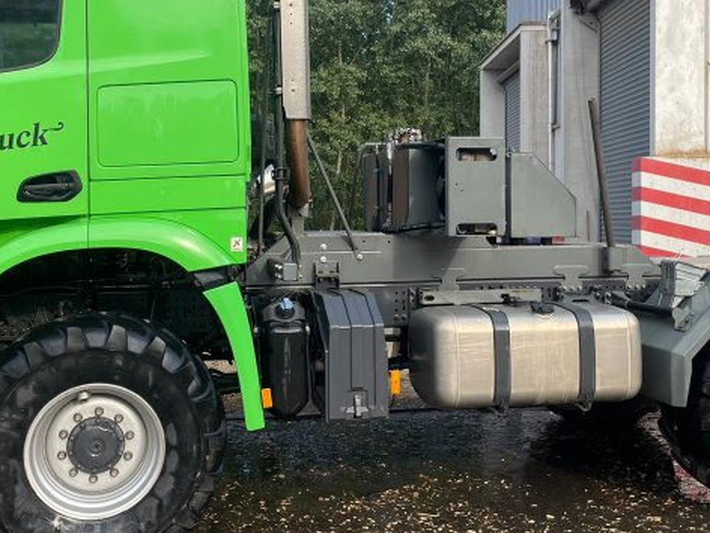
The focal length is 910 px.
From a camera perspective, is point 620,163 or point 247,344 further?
point 620,163

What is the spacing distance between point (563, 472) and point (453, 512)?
1077mm

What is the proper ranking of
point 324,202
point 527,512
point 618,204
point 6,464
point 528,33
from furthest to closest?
point 528,33, point 618,204, point 324,202, point 527,512, point 6,464

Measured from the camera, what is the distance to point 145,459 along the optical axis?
431cm

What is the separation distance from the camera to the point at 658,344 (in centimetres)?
509

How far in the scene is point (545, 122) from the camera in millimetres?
17417

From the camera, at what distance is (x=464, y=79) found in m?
33.7

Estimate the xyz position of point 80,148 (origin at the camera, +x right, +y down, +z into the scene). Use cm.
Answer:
(-126, -54, 415)

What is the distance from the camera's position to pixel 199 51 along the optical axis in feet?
13.9

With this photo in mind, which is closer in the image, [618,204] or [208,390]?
[208,390]

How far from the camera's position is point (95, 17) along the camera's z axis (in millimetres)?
4157

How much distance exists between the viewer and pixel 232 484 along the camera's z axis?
18.0 feet

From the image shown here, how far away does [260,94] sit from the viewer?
16.5 feet

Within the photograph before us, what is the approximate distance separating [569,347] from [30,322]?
284 centimetres

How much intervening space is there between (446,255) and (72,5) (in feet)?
8.18

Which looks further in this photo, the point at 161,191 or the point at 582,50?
the point at 582,50

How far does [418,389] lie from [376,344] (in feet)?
2.05

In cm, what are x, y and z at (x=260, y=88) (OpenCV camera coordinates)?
(-52, -99, 503)

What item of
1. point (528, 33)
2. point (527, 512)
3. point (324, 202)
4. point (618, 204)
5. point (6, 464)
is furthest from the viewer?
point (528, 33)

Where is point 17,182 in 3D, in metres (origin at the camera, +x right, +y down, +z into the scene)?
(-1.53, -0.38, 4.10)

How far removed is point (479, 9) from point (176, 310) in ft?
100

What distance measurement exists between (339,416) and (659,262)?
7.52 ft

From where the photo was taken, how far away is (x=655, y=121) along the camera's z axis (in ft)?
33.7
